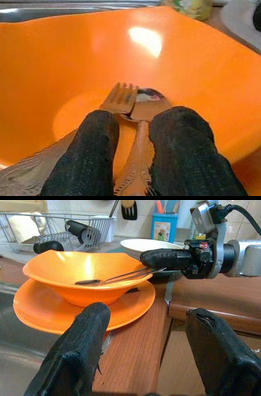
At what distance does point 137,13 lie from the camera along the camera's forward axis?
25.5cm

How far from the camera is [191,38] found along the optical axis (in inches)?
9.12

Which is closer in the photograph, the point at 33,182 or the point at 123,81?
the point at 33,182

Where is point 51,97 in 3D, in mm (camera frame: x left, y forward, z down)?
(63, 221, -1)

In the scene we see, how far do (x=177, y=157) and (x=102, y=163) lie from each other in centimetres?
1.9

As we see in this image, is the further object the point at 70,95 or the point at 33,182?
the point at 70,95

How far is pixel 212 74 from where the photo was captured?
0.207m

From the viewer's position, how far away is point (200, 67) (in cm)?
21.8

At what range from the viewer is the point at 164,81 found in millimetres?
236

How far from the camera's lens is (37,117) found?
200mm

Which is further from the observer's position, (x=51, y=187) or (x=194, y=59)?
(x=194, y=59)

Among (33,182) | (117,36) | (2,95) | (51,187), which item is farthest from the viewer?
(117,36)

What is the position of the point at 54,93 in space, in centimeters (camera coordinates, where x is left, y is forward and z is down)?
(6.2, 22.4, -0.4)

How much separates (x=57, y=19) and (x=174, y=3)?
9.97 inches

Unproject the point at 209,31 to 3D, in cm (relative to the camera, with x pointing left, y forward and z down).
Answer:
(-6.2, 22.5, -5.3)

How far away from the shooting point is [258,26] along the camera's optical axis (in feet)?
1.064

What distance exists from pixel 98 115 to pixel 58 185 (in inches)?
1.33

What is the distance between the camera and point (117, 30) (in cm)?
25.4

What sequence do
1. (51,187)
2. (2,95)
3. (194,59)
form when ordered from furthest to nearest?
(194,59), (2,95), (51,187)

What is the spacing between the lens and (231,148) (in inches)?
4.50

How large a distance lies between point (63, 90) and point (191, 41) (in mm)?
112

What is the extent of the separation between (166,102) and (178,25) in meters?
0.072
